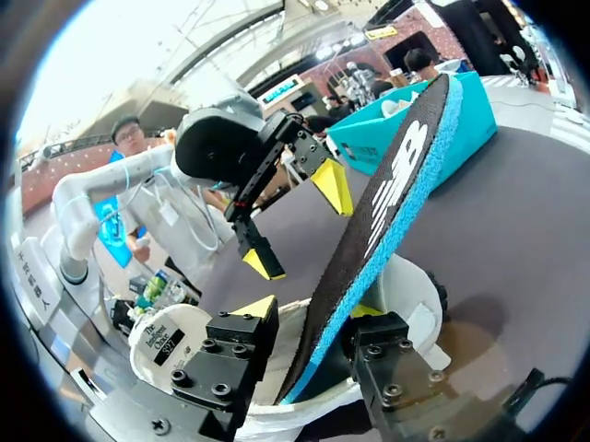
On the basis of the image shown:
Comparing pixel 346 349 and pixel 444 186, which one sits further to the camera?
pixel 444 186

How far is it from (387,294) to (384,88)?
3.93 meters

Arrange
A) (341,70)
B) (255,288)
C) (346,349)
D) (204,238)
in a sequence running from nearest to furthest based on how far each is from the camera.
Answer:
(346,349), (255,288), (204,238), (341,70)

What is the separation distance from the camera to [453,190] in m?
0.24

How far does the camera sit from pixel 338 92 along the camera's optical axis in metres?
5.36

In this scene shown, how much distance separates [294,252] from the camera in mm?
409

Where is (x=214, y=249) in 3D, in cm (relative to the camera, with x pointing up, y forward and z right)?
(-10.7, 84.6, -44.7)

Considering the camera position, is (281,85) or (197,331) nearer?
(197,331)

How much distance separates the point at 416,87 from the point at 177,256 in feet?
3.88

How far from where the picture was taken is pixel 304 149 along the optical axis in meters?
0.15

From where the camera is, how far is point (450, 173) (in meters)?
0.26

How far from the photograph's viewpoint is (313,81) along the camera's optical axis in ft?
17.68

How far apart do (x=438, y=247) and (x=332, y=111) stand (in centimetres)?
381.7

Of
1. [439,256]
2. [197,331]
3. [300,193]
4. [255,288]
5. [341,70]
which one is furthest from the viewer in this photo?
[341,70]

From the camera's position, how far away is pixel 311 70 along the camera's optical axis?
5184mm

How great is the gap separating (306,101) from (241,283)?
6947 mm

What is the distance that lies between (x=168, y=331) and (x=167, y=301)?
2.11 meters

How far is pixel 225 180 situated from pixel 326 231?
0.803ft

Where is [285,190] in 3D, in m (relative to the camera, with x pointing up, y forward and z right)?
(0.490, 2.569, -0.307)

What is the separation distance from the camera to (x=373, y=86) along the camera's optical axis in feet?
9.43

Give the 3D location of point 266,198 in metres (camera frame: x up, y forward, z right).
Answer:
(0.383, 2.583, -0.560)

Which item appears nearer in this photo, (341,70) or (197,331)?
(197,331)

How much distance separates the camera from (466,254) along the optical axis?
161mm
